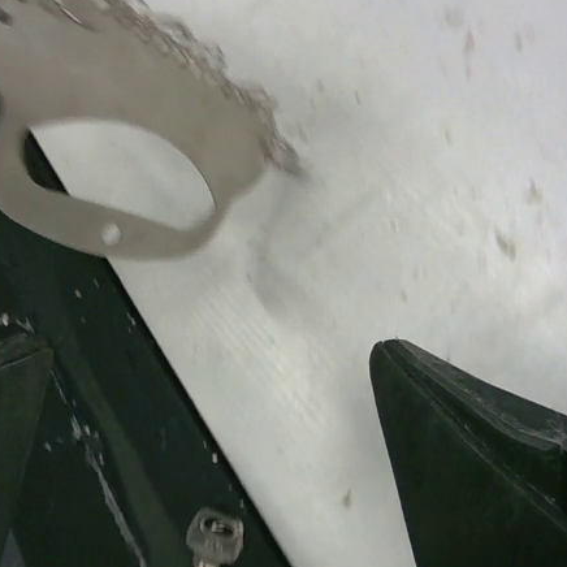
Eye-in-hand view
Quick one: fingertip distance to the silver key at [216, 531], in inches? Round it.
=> It's 6 in.
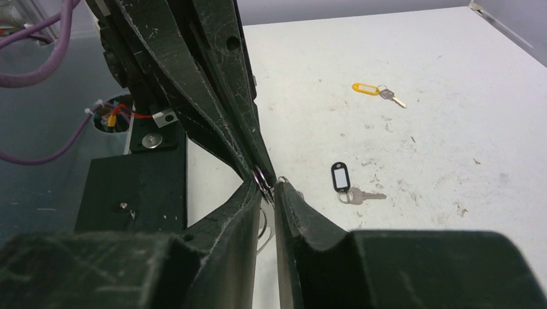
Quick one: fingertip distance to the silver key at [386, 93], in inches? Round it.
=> It's 17 in.
